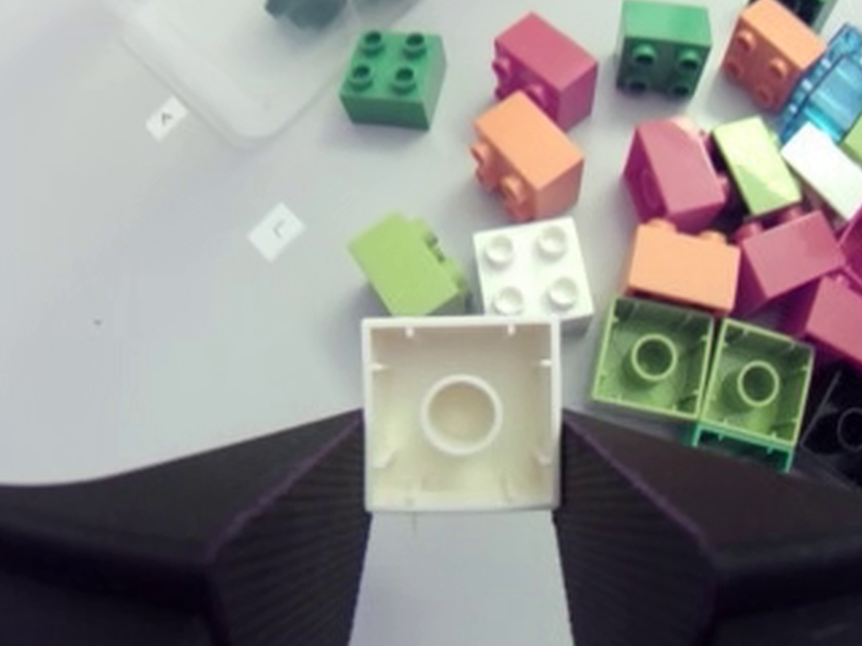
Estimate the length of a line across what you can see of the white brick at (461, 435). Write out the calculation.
Physical span: about 3.3 cm
Endpoints: (460, 317), (463, 509)
Span in pixels = sqrt((463 - 460)^2 + (509 - 317)^2) = 192 px
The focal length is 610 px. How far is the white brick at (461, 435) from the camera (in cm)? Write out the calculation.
Distance from the camera = focal length * physical span / span in pixels = 610 * 3.3 / 192 = 10.5 cm
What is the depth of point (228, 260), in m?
0.21
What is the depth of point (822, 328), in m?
0.15
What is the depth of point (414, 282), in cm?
17.1
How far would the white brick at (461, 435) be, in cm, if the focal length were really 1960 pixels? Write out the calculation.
Distance from the camera = focal length * physical span / span in pixels = 1960 * 3.3 / 192 = 33.7 cm
